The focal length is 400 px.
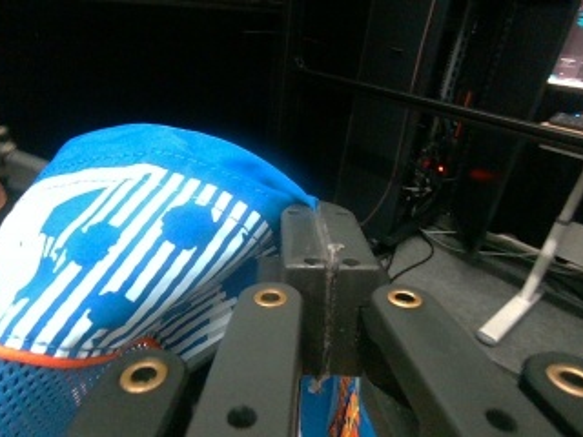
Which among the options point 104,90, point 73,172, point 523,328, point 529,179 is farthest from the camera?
point 529,179

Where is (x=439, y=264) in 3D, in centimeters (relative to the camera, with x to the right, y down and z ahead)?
(68.9, 21.7, 187.4)

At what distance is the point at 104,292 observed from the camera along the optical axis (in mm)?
83

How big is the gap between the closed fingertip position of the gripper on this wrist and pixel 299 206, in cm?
2.0

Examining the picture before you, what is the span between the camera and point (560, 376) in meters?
0.057

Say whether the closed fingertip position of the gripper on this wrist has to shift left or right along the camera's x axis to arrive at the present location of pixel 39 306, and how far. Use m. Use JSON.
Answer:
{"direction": "left", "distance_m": 0.056}

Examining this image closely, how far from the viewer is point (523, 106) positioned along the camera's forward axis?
1497mm

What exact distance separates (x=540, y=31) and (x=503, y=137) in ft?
1.264

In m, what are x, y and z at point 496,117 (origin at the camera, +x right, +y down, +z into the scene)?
(0.518, -0.256, 1.022)

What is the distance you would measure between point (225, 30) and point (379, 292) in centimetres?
142.2

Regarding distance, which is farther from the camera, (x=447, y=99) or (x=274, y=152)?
(x=447, y=99)

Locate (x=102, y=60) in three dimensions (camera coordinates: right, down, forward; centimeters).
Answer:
(-54.6, -45.6, 111.6)

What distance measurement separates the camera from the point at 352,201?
1.684 meters

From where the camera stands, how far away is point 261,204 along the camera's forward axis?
0.397 feet

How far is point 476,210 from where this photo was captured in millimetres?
1731

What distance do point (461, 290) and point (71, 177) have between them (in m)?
1.805

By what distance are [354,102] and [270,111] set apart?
338 millimetres

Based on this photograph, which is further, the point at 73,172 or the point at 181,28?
the point at 181,28

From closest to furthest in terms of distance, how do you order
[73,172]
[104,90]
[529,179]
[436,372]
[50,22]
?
[436,372] → [73,172] → [50,22] → [104,90] → [529,179]

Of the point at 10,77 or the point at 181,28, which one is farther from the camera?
the point at 181,28

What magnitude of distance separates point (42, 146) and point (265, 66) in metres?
0.820

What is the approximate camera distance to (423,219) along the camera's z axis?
205.9cm

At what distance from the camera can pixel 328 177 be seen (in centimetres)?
166.7

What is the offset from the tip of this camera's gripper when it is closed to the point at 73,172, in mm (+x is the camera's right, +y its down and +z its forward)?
(-69, -20, 3)

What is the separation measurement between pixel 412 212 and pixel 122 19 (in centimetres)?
148.6

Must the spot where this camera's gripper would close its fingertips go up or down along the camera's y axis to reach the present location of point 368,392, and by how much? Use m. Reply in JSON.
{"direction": "down", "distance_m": 0.029}

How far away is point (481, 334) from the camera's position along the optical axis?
1444mm
